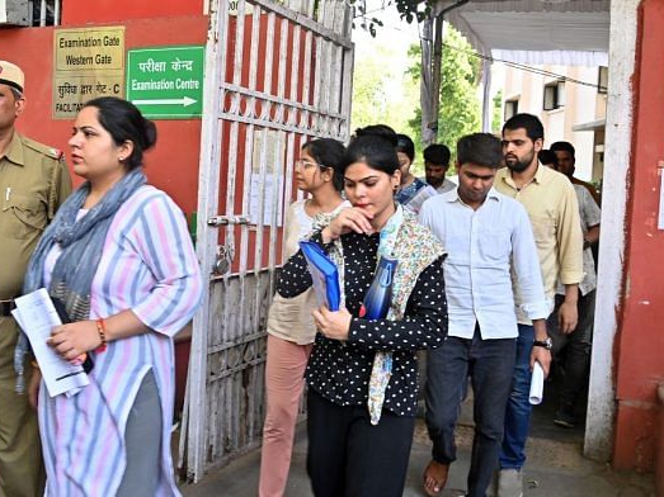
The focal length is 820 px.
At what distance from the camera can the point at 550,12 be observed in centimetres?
943

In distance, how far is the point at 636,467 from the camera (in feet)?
15.7

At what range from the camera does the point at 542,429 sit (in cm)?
564

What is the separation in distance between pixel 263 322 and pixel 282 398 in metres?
1.00

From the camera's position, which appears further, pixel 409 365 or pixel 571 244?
pixel 571 244

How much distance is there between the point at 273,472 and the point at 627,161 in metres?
2.70

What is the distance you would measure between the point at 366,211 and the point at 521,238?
4.76 feet

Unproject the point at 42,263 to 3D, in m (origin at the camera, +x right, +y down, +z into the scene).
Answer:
(-0.97, 0.05, 2.72)

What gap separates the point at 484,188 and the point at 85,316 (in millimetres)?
1994

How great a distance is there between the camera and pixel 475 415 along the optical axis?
13.3 feet

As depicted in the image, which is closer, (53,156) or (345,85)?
(53,156)

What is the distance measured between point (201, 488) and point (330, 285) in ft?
6.96

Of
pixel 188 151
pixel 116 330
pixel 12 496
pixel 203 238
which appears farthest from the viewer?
pixel 188 151

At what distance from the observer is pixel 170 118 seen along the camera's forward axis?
5.52m

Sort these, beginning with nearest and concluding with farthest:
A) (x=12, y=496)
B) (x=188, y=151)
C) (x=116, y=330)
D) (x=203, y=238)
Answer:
1. (x=116, y=330)
2. (x=12, y=496)
3. (x=203, y=238)
4. (x=188, y=151)

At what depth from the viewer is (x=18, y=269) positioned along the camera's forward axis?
3.25 metres

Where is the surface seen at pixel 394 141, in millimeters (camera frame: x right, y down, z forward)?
(364, -627, 4788)

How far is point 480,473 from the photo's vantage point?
4034 mm

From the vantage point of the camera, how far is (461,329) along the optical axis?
390 centimetres

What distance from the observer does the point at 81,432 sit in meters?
2.64

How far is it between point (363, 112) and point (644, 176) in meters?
36.3

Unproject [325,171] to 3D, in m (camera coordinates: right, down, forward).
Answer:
(-0.03, -0.37, 3.95)

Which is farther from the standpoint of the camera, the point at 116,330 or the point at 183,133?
the point at 183,133
